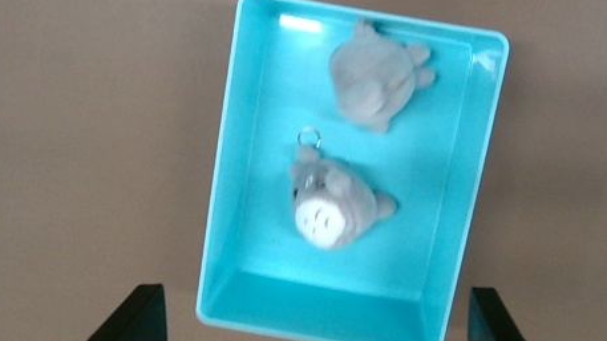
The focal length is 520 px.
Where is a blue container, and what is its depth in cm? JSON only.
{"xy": [376, 296], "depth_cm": 59.3}
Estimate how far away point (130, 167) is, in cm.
58.6
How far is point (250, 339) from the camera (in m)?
0.613
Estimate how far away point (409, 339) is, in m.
0.527
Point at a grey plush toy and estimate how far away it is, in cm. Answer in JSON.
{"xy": [335, 206], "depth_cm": 50.5}
